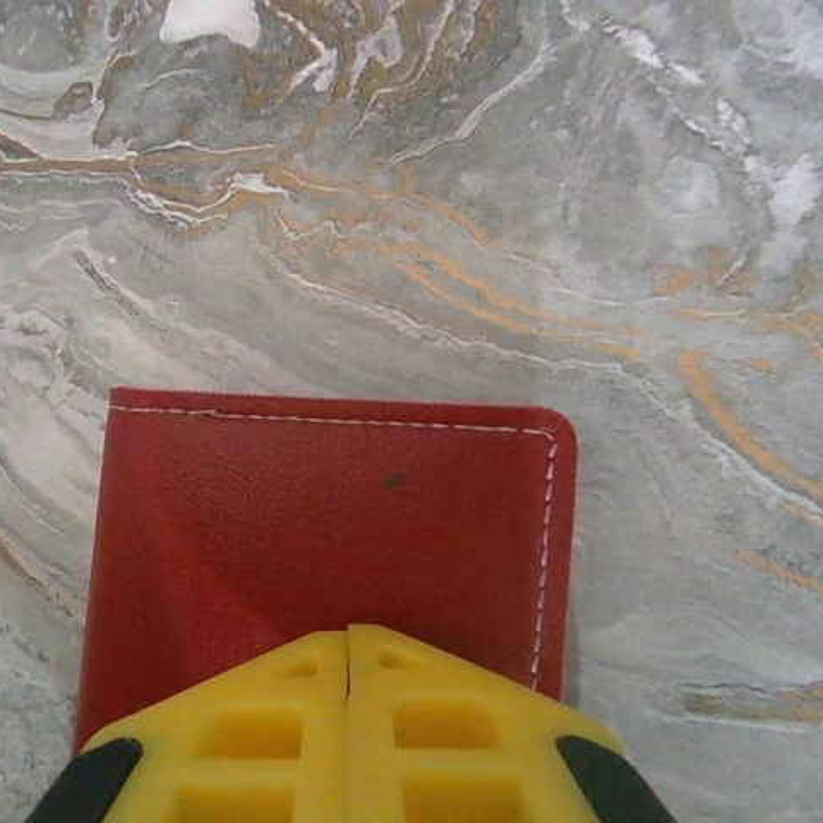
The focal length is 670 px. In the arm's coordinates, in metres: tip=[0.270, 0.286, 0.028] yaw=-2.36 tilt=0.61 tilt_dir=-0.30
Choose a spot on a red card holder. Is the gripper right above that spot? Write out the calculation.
Red card holder: pixel (321, 532)
Where the gripper would land: (380, 637)
Gap right in the picture: about -0.004 m
Gap up in the picture: about 0.018 m
Picture right, in the arm's axes = (cos(yaw), sin(yaw)) = (cos(-2.36), sin(-2.36)) = (-0.710, -0.704)
Picture up, in the arm's axes = (-sin(yaw), cos(yaw)) = (0.704, -0.710)
Move = gap right * picture right + gap up * picture up = -0.004 * (-0.710, -0.704) + 0.018 * (0.704, -0.710) = (0.016, -0.010) m
New position = tip + move = (0.270, 0.286) + (0.016, -0.010) = (0.286, 0.276) m
Distance to move = sqrt(0.016^2 + (-0.010)^2) = 0.019 m
Lined up (within 0.02 m)? 0.019 < 0.02, so yes
